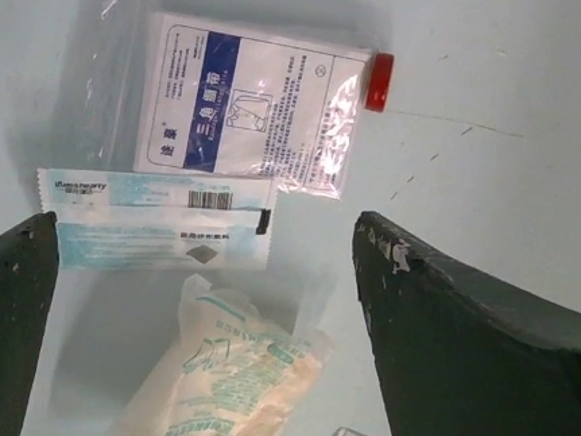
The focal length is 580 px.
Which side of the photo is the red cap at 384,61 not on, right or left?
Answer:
left
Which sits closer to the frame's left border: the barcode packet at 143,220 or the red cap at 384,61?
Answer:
the barcode packet
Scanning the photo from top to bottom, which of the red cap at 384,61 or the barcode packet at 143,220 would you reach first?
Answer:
the red cap
